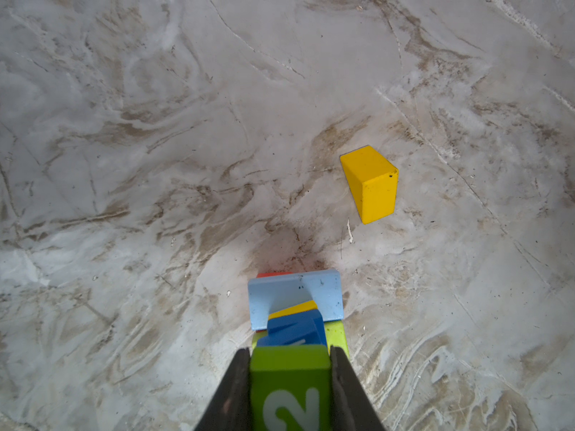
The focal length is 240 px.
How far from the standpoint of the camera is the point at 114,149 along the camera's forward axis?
0.200 meters

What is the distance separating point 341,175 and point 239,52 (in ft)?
0.422

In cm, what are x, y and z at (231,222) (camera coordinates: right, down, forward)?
(-4.6, 0.6, 20.1)

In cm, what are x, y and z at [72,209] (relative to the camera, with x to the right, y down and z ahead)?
(-16.8, -0.4, 19.6)

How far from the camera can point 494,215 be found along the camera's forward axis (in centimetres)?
21.1

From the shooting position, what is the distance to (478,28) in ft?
0.729

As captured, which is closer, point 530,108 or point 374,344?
point 374,344

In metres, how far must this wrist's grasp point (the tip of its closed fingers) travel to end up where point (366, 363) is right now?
0.139

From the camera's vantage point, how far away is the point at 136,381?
18.9 cm

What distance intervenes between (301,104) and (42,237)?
22.8 cm

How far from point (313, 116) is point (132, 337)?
8.77 inches

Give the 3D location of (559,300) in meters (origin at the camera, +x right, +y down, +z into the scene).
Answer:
(0.245, 0.071, 0.209)

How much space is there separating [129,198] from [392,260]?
22.1cm

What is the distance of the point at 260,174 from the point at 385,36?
15.9 cm

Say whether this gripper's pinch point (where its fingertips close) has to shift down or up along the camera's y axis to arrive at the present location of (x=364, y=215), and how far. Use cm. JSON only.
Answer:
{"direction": "up", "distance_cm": 5.4}

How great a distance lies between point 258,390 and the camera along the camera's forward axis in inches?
3.17

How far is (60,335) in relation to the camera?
0.620ft

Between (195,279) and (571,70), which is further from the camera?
(571,70)

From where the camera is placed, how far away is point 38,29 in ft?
0.668

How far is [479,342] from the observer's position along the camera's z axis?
8.00 inches

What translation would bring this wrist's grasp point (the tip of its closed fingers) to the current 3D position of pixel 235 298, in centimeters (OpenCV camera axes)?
(-4.4, 0.9, 10.5)

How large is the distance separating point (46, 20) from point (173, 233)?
18.6cm

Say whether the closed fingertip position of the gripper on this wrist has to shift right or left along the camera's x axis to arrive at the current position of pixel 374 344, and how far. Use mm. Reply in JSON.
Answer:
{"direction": "right", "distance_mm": 71}

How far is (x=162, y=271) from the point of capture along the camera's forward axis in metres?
0.196

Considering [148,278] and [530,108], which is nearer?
[148,278]
